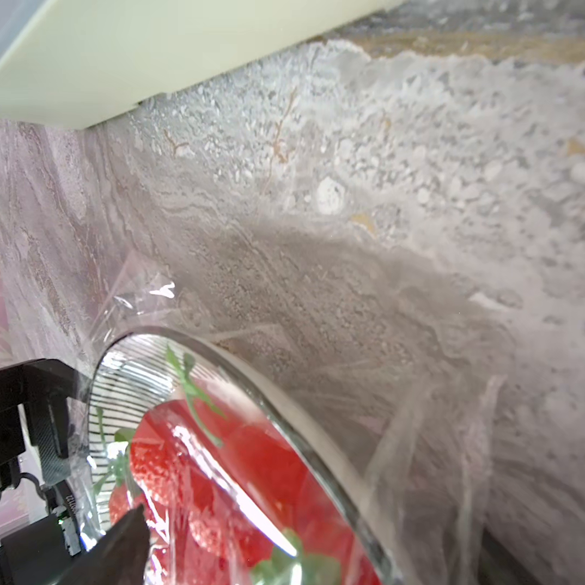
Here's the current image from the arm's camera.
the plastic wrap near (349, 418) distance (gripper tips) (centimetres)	3.8
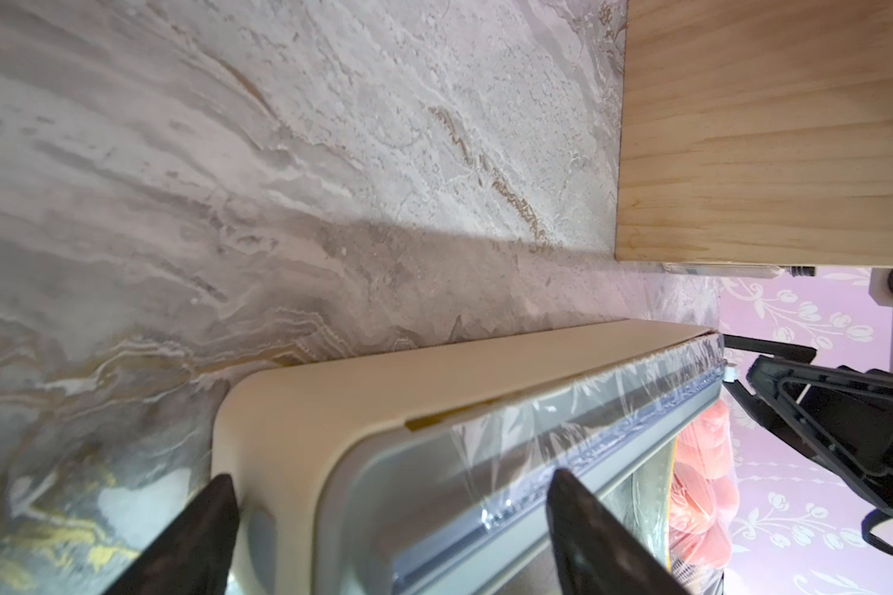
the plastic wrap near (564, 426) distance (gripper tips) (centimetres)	7.4
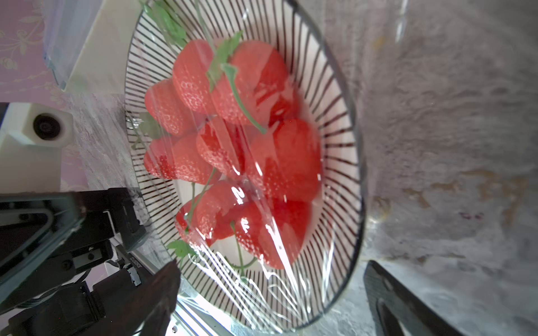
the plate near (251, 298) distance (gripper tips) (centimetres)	5.3
